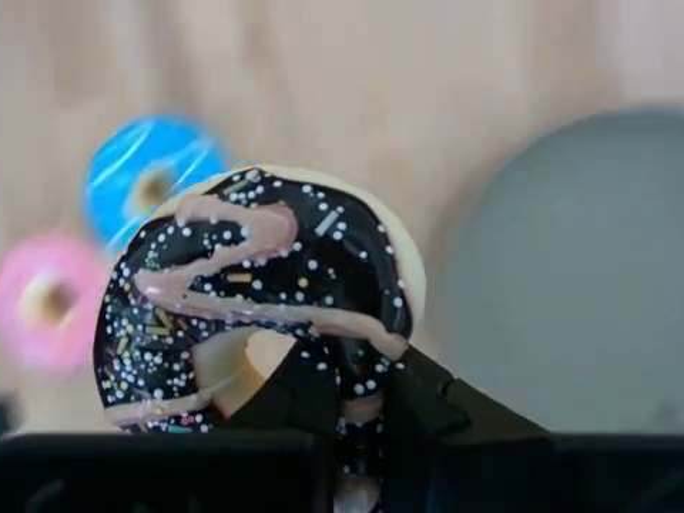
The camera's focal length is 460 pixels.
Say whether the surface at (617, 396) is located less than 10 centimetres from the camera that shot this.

No.

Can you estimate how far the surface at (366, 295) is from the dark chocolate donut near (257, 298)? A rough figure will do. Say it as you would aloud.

Two centimetres.

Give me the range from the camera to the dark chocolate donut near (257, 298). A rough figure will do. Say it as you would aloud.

Nine centimetres.

